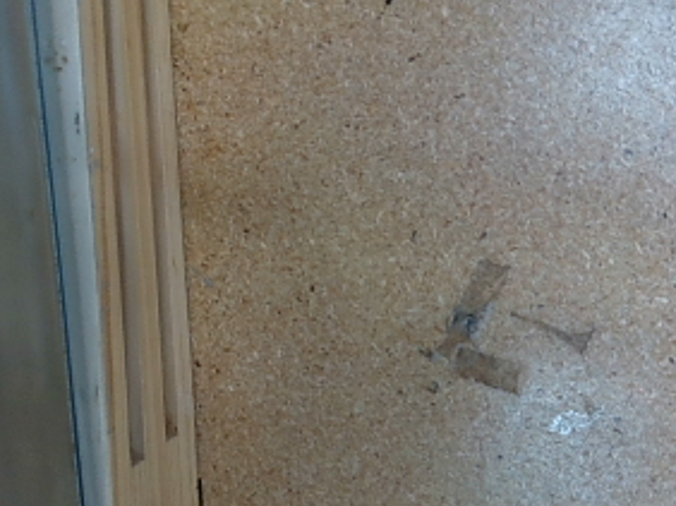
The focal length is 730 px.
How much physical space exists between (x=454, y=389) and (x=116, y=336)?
12.1cm

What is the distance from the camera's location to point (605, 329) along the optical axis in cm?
25.6

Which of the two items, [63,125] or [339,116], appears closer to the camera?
[63,125]

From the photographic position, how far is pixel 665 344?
0.827 feet

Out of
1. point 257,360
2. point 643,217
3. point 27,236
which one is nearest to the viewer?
point 27,236

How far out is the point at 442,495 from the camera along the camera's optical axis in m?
0.275

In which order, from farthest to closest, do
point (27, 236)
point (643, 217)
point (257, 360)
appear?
point (257, 360), point (643, 217), point (27, 236)

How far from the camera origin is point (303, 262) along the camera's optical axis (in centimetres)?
27.9

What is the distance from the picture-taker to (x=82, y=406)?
0.735 ft

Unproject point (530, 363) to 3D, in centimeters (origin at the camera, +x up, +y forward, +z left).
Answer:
(-4.0, 26.3, -6.9)

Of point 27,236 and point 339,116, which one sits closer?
point 27,236

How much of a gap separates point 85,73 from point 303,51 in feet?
0.271

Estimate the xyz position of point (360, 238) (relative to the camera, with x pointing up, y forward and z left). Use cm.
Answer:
(0.5, 27.3, -0.9)

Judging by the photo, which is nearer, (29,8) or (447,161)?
(29,8)

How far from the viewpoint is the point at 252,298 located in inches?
11.21

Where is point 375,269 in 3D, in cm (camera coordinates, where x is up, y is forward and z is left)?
(-0.6, 27.3, -1.4)

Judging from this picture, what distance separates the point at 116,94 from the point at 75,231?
0.050 m

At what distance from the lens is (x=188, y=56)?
28.3 cm

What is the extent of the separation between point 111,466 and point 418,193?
5.48 inches

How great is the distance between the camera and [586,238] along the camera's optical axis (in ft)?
0.837

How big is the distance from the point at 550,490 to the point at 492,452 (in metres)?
0.024

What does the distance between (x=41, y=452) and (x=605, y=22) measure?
0.225m

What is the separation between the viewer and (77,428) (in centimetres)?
22.3
